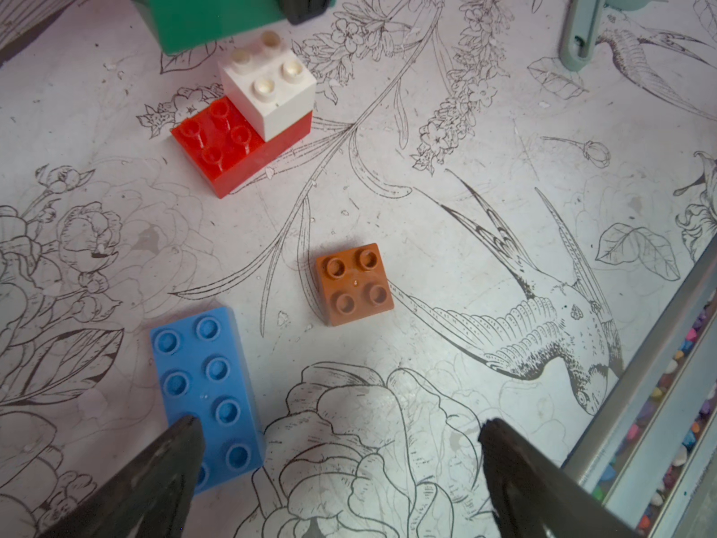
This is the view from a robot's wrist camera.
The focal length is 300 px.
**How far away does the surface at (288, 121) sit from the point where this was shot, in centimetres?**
14.8

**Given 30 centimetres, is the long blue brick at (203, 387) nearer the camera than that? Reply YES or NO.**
YES

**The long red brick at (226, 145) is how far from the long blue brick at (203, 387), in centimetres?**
10.5

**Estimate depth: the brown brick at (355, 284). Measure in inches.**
5.8

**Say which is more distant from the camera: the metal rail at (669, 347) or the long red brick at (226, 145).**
metal rail

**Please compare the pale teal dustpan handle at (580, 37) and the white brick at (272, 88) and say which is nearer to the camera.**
white brick

